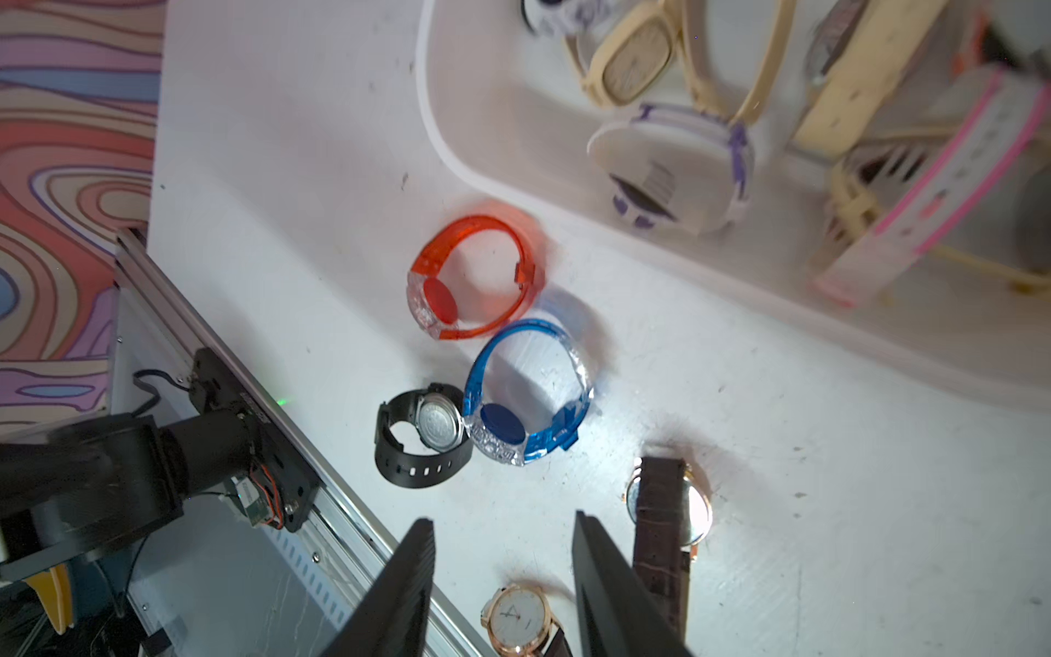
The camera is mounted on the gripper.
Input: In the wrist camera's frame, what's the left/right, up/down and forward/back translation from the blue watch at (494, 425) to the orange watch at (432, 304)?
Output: Left by 3.6 centimeters, up by 6.3 centimeters and forward by 0.8 centimeters.
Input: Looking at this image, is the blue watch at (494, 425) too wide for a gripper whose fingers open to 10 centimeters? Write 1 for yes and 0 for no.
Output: 0
